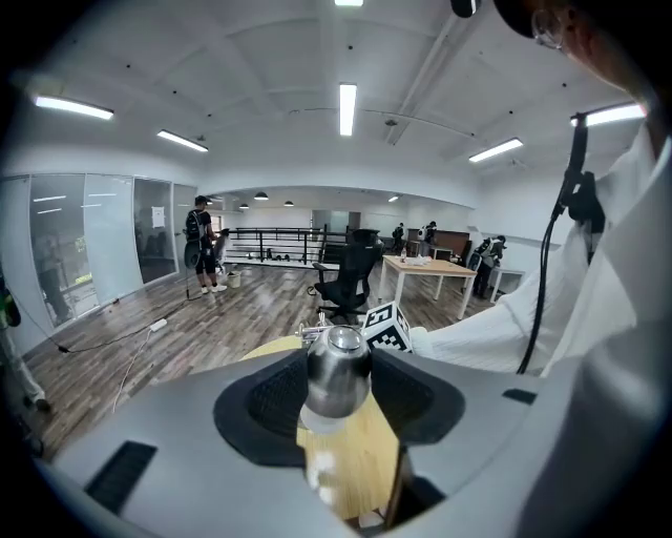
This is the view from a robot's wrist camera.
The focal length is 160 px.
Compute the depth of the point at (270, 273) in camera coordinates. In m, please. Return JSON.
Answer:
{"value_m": 3.65}
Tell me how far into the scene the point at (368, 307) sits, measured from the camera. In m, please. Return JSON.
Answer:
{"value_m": 2.41}
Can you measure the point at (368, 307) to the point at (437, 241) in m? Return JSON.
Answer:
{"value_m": 5.24}
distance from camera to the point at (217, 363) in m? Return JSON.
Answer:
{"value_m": 1.12}
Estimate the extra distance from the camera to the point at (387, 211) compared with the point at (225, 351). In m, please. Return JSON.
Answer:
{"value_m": 4.14}
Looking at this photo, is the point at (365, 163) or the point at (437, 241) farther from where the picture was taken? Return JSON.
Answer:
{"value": "point at (437, 241)"}
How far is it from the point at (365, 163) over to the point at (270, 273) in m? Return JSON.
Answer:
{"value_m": 3.58}
